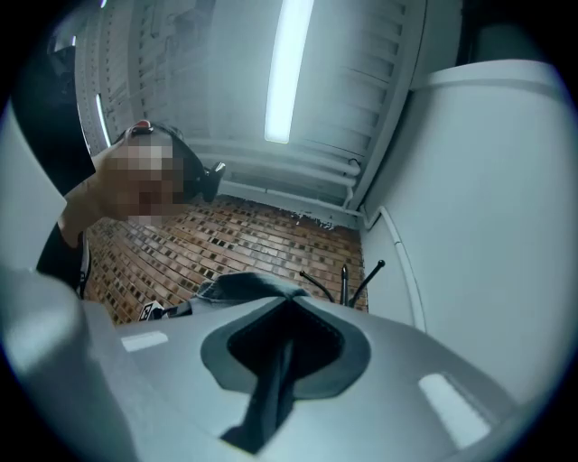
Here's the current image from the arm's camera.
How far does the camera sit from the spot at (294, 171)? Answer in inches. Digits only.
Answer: 47
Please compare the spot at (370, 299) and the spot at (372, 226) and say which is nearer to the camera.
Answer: spot at (370, 299)
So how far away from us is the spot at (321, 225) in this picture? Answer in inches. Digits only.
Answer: 49
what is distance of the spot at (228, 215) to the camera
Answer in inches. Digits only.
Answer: 45
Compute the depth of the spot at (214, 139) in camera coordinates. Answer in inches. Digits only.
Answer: 45
